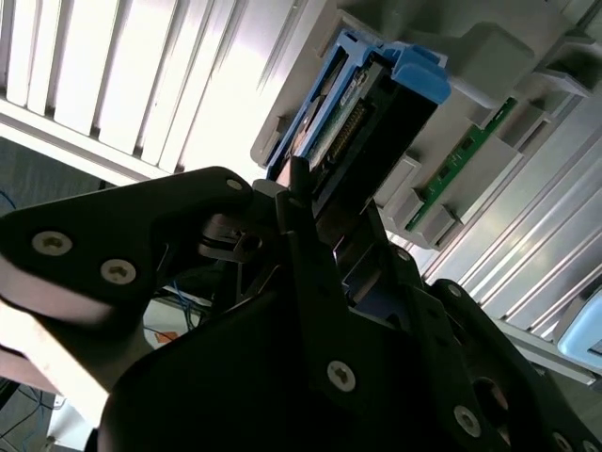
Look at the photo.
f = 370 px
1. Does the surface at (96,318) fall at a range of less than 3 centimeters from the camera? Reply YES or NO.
NO.
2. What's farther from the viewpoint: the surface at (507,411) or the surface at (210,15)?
surface at (210,15)
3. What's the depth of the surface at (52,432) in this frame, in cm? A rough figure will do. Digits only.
178
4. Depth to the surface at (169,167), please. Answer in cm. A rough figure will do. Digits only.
35
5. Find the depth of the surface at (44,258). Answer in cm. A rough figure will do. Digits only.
7
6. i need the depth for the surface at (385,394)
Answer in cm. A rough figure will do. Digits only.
7
